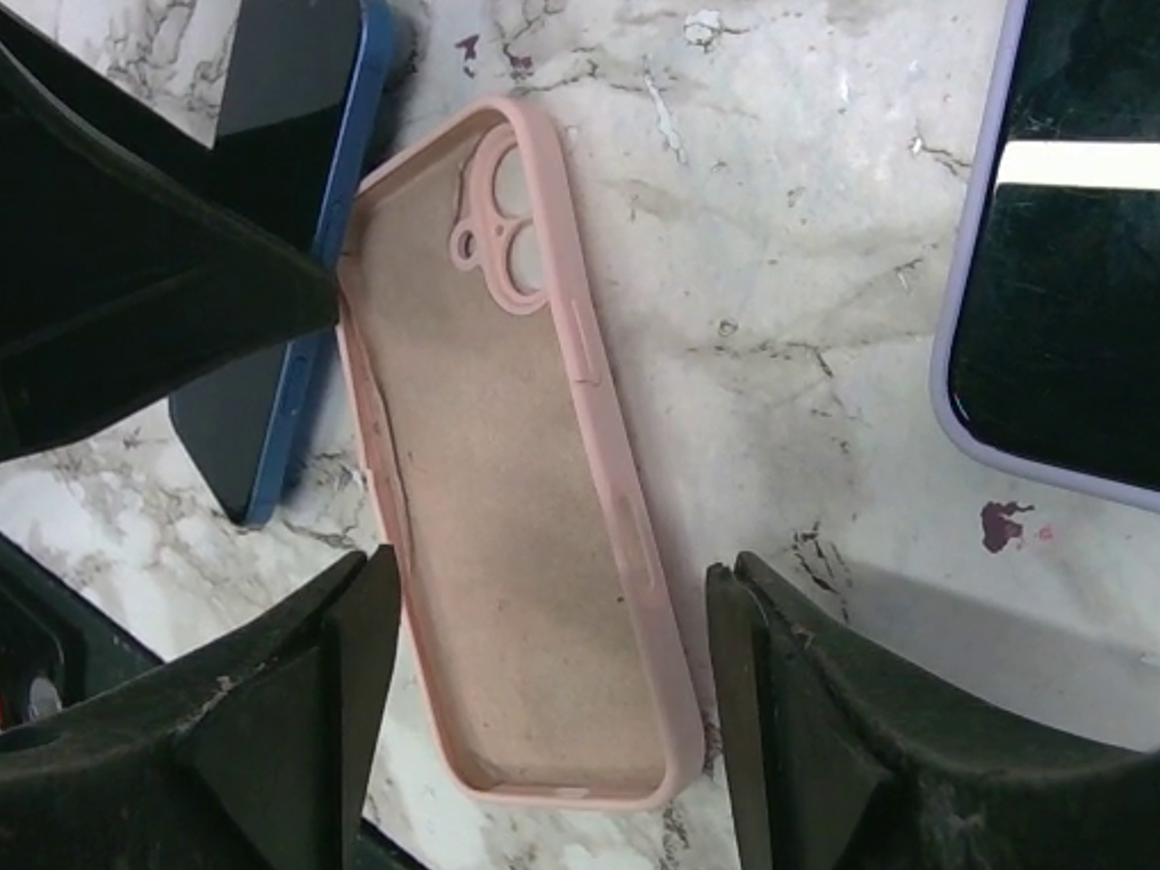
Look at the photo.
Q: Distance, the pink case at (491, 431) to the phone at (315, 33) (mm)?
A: My estimate is 103 mm.
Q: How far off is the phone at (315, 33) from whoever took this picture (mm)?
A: I'd say 208 mm.
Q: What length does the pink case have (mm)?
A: My estimate is 153 mm.
